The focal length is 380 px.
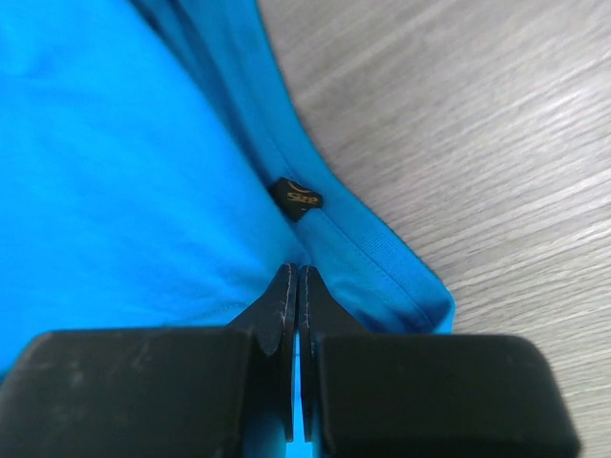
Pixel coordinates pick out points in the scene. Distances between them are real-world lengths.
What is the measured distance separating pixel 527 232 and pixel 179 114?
0.134 metres

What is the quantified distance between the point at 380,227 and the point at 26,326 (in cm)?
20.9

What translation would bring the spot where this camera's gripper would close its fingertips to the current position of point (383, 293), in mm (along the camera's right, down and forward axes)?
(33, 8, 0)

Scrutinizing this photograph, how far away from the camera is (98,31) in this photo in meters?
0.131

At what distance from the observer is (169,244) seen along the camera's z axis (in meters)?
0.164

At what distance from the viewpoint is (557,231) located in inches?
5.09

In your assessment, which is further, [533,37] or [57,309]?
[57,309]

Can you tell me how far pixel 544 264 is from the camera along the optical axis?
0.442 ft

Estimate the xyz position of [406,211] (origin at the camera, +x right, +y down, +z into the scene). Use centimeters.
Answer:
(3.7, -0.6, 13.9)

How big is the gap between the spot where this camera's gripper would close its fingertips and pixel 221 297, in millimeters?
42

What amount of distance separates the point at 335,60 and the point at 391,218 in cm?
5.9

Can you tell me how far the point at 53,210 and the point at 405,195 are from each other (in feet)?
0.525

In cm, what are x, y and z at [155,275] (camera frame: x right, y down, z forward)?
(-7.1, 2.2, 17.4)

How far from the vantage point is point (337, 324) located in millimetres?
85

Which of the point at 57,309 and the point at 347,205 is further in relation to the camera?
the point at 57,309

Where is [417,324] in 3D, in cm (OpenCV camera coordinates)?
(4.5, 3.9, 15.1)

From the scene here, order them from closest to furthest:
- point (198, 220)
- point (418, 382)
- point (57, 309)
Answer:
point (418, 382) → point (198, 220) → point (57, 309)

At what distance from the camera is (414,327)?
0.152 m

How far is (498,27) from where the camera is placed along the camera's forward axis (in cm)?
11.1

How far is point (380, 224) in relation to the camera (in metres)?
0.141

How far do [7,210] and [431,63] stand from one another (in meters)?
0.201

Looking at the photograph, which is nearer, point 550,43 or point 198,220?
point 550,43

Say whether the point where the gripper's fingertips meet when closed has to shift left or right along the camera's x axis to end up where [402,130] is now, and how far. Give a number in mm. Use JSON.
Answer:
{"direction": "right", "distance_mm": 36}

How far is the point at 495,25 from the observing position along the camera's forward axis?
0.111 metres

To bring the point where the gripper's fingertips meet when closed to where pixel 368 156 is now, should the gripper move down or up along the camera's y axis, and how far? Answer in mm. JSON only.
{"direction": "up", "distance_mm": 44}

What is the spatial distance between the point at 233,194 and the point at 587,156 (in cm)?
12.2

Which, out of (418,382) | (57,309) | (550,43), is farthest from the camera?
(57,309)
